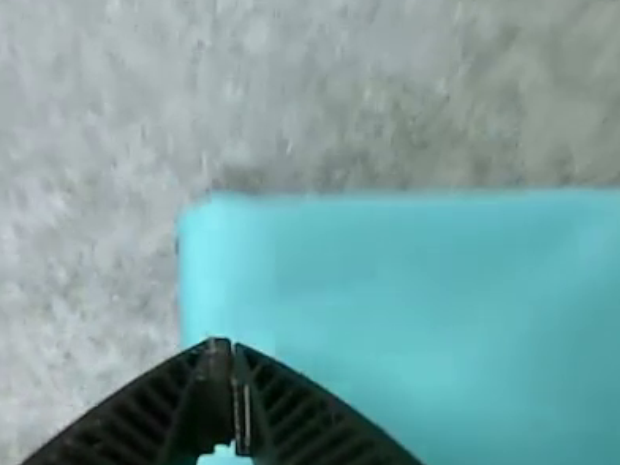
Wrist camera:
<question>In three-dimensional space, how far apart are point 366,249 and point 448,203? No need to be exact. Reply in plain English.</question>
<answer>Close to 20 mm.</answer>
<question>Estimate how far from the lens point 418,294 is. No need to be exact. Reply in plain English.</question>
<answer>Point 418,294 sits about 156 mm away.</answer>
<question>In three-dimensional space, how far apart are point 7,111 and point 557,90? No need to be exact. Reply in plain English.</question>
<answer>It comes to 115 mm.</answer>
<question>If I'm looking through this camera, how far away is point 557,90? No need to be exact. Reply in plain English.</question>
<answer>Estimated at 156 mm.</answer>
<question>Please report the distance between the lens and point 366,249. No need to be exact. Reply in plain English.</question>
<answer>I'd say 153 mm.</answer>
<question>distance from camera to point 329,261? No need to be exact. Reply in plain English.</question>
<answer>Maybe 152 mm.</answer>
<question>Checking: how far is point 448,203 from my camera right now? No need to be exact. Reply in plain English.</question>
<answer>Roughly 154 mm from the viewpoint.</answer>
<question>How much is the distance from point 90,125 to point 329,261? No need to be exact. Reply in plain English.</question>
<answer>approx 58 mm</answer>
